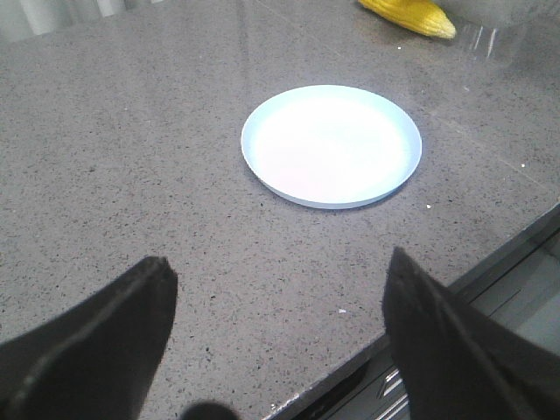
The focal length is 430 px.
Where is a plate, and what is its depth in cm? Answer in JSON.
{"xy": [329, 146], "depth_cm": 44.8}
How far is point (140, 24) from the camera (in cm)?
66.2
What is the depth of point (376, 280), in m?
0.342
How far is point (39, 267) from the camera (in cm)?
36.3
